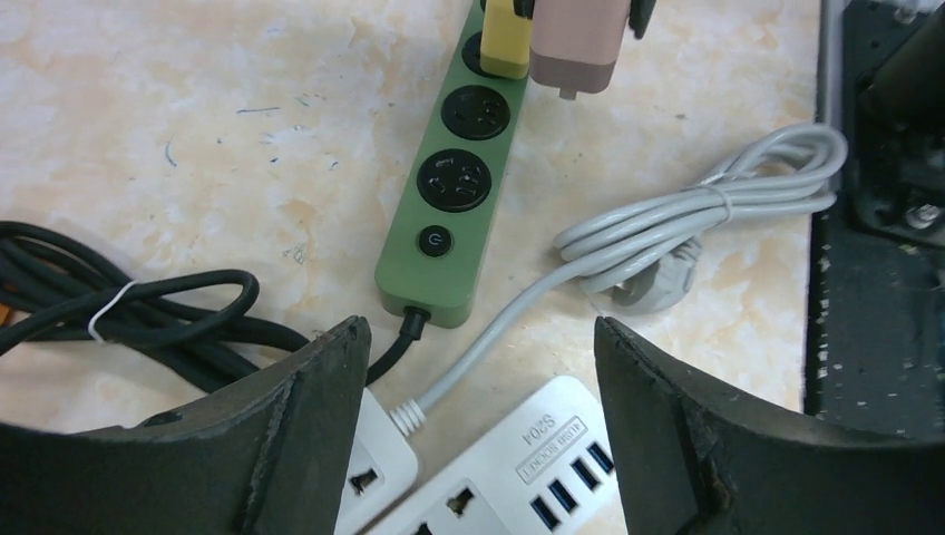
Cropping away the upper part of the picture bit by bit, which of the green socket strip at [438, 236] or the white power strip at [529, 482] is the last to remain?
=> the white power strip
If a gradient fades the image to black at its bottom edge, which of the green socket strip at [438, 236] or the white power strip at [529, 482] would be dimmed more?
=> the white power strip
